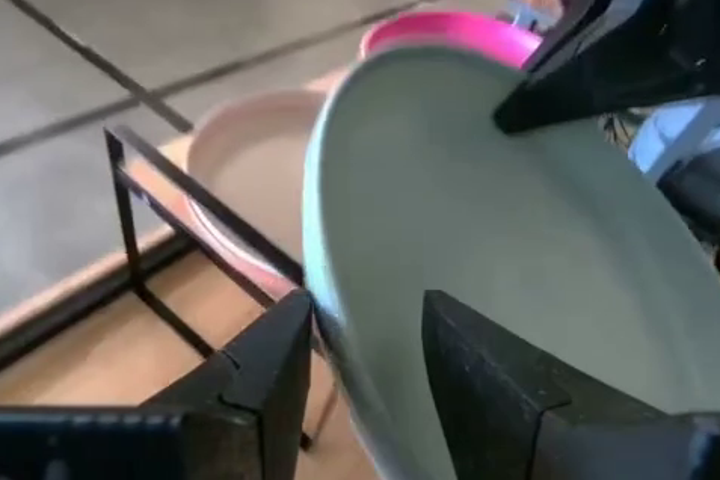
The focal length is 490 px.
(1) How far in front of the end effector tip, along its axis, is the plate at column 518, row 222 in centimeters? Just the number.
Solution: 8.0
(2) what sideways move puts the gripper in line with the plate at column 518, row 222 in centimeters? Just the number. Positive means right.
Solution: 6.2
